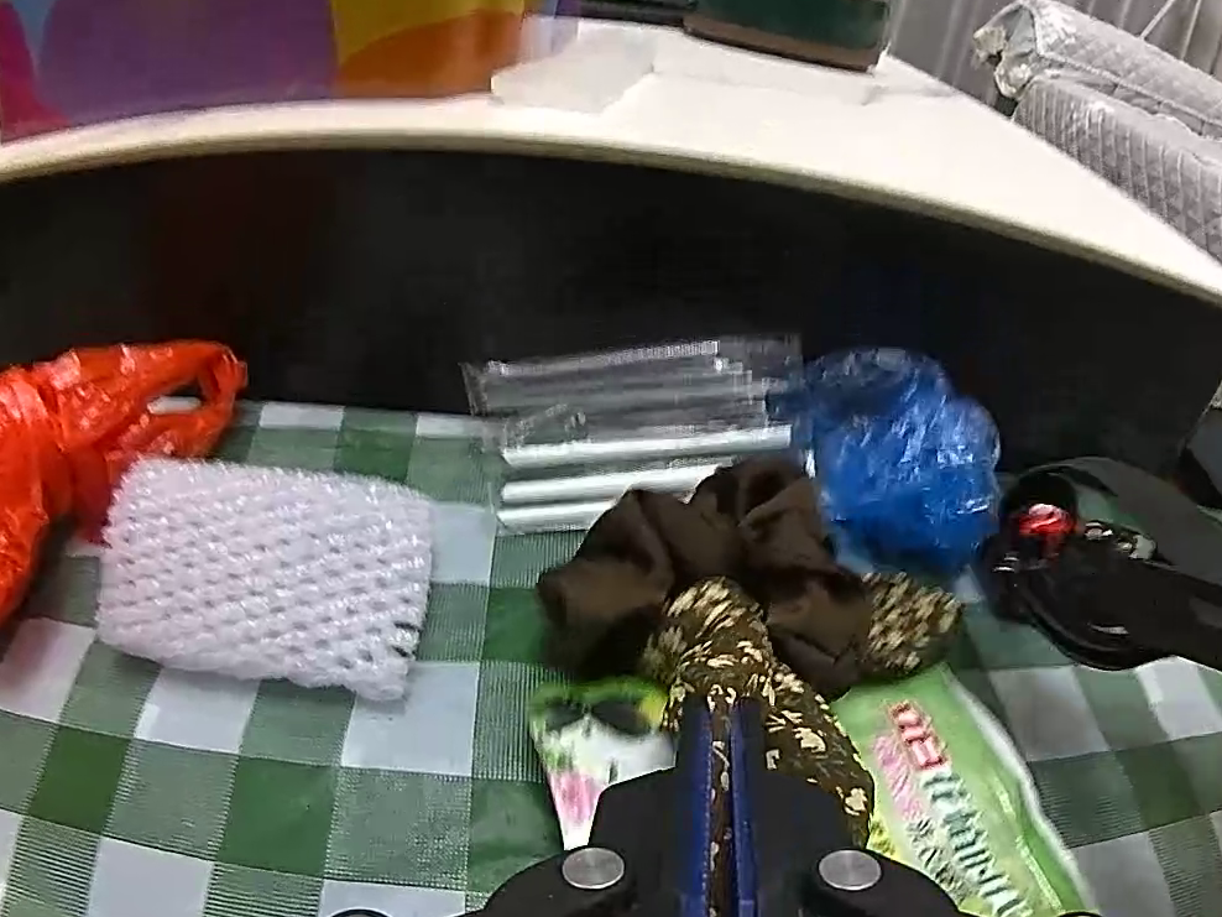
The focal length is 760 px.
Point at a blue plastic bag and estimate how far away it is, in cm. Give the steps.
Location: (904, 456)
Edges: (814, 461), (996, 461)
Size in the image = 996 - 814 = 182 px
Real size ≈ 5.6 cm
Depth = focal length * real size / size in the image = 760 * 5.6 / 182 = 23.4 cm
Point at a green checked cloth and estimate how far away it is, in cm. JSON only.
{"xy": [135, 880], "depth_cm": 11.5}
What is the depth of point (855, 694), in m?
0.188
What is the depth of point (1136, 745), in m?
0.197
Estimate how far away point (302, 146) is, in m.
0.176
